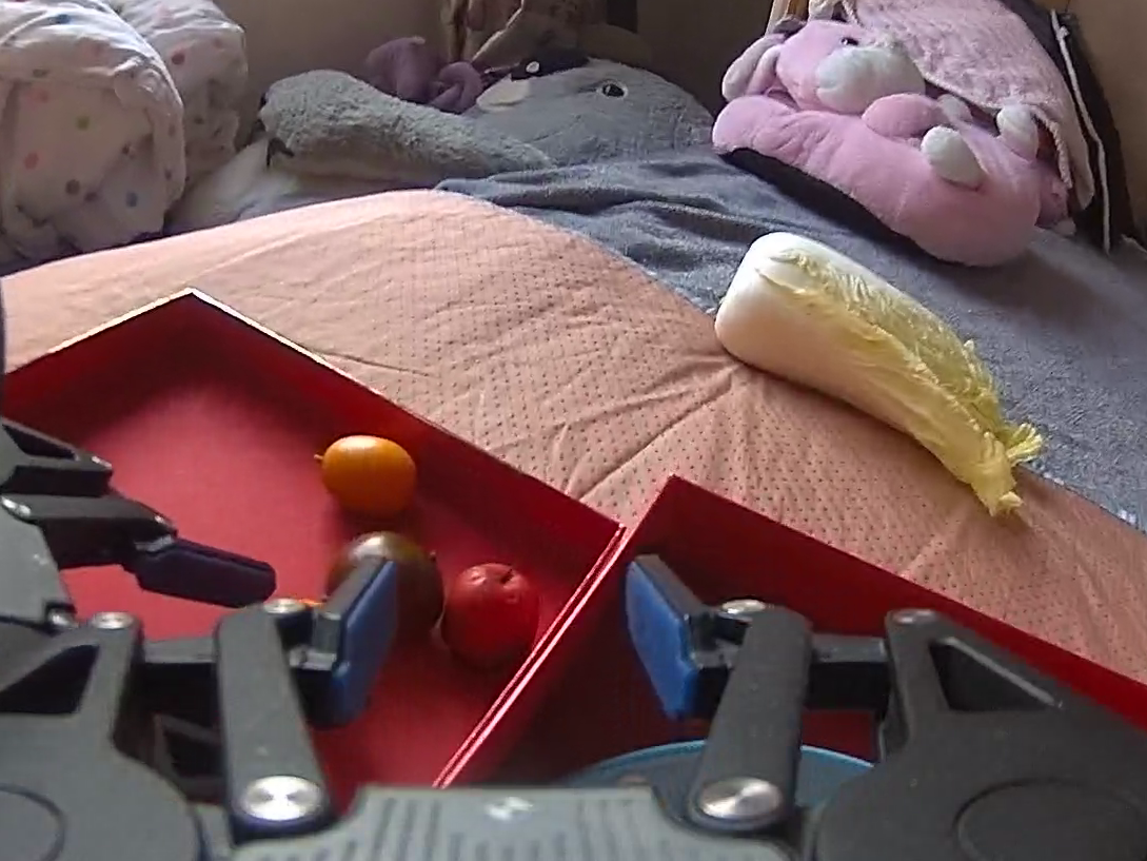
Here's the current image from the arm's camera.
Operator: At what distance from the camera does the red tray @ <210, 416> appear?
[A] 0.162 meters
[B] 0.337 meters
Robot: [B]
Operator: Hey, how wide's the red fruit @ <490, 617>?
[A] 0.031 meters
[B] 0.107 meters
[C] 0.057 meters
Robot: [A]
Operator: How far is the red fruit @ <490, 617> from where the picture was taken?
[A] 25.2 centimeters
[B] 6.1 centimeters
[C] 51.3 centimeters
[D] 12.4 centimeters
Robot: [A]
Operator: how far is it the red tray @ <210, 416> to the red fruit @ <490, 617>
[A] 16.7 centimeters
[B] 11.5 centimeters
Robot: [A]
